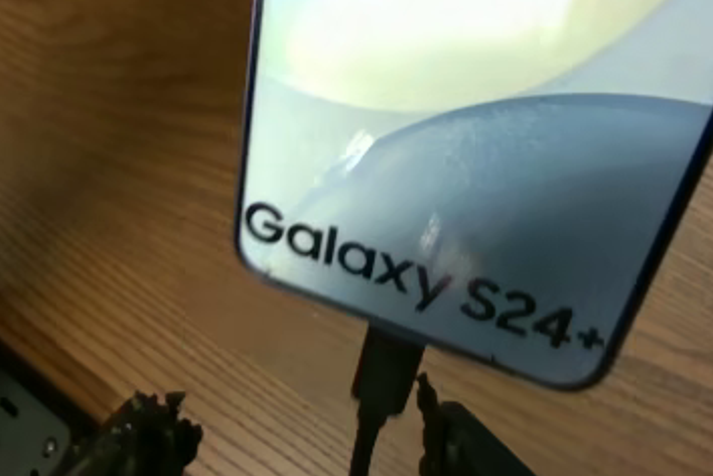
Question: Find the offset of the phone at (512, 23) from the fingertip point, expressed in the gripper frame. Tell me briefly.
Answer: 1.2 inches right, 2.1 inches up and 1.0 inches forward.

